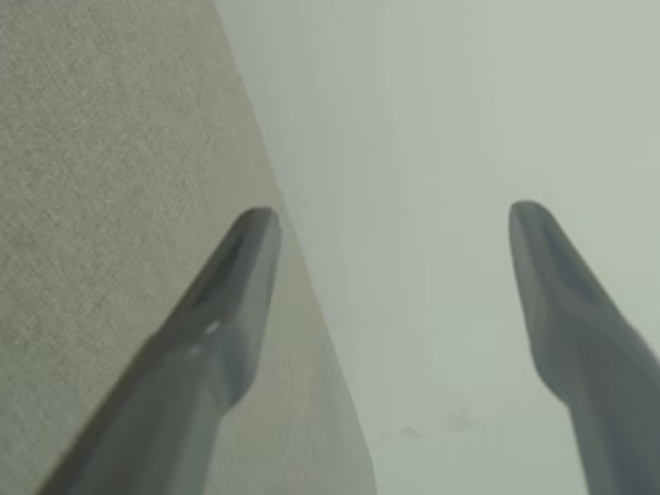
Input: From this vantage point, how far off is point (186, 83) (mm)? Reply in plain English.
Output: Roughly 313 mm from the viewpoint.
Input: From this vantage point, how far off is point (347, 480) (mm)? Reply in plain English.
Output: Roughly 529 mm from the viewpoint.
Input: From this vantage point, how far off is point (533, 155) (mm)? Reply in plain English.
Output: Roughly 633 mm from the viewpoint.
Input: From this vantage point, how far off is point (595, 252) (mm)? Reply in plain English.
Output: Roughly 713 mm from the viewpoint.
Input: From this vantage point, how far off is point (324, 427) (mm)? Reply in plain English.
Output: Roughly 473 mm from the viewpoint.
Input: From this vantage point, how far off is point (461, 193) (mm)? Reply in plain English.
Output: Roughly 678 mm from the viewpoint.
Input: How far does point (80, 402) lie from the point of view of this shot (mm)? Reply in plain English.
Output: Approximately 224 mm.
